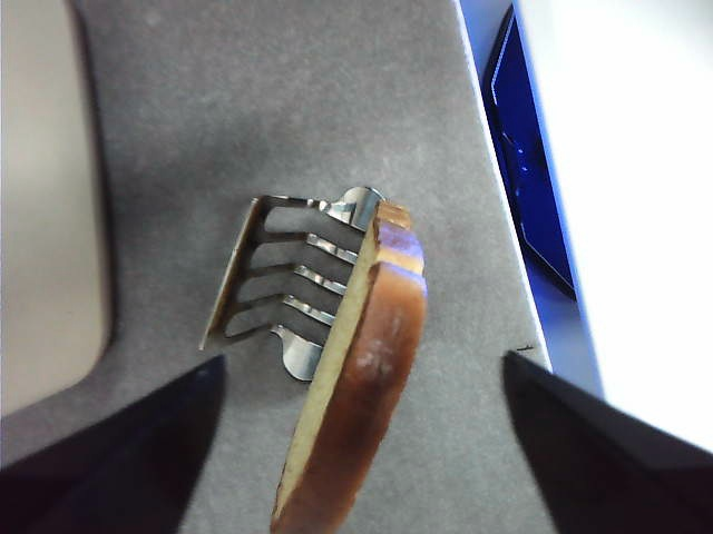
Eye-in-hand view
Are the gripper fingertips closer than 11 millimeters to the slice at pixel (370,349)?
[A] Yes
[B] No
[B]
